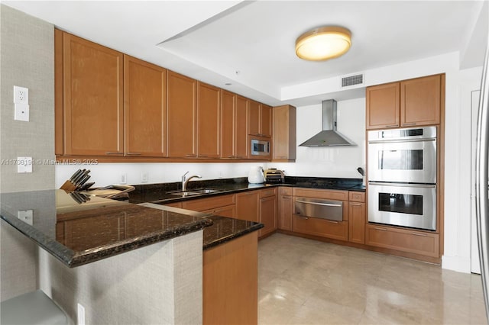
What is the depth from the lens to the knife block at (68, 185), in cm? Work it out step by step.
Opposite edges: (70, 180), (61, 189)
Actual size across the view ≈ 10.3 cm
Size in pixels = √((70 - 61)² + (189 - 180)²) = 13 px
Focal length ≈ 250 px
Distance from the camera = focal length · actual size / size in pixels = 250 · 10.3 / 13 = 198.1 cm
